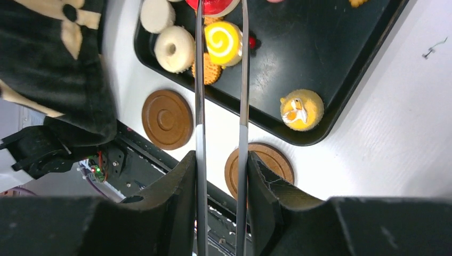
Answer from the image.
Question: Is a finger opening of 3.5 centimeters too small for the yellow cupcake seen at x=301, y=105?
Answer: Yes

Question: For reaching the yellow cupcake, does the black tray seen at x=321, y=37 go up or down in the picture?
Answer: down

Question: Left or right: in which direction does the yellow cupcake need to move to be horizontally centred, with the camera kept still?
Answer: left

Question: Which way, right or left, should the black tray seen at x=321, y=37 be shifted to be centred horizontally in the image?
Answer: left

